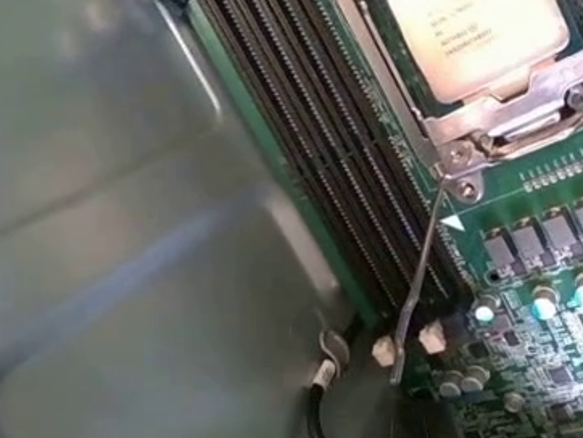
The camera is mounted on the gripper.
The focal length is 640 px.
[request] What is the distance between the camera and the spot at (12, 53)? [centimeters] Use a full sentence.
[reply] The range from the camera to the spot at (12, 53) is 17.6 centimeters.
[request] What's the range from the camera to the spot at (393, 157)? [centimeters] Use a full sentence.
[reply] Measured from the camera, the spot at (393, 157) is 20.8 centimeters away.
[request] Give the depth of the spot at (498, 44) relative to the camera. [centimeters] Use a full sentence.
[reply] The spot at (498, 44) is at a depth of 17.4 centimeters.
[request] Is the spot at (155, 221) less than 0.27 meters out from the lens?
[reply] Yes
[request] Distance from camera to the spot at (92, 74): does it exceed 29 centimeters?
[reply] No
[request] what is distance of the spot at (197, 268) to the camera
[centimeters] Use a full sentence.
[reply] Relative to the camera, the spot at (197, 268) sits at a depth of 20.1 centimeters.
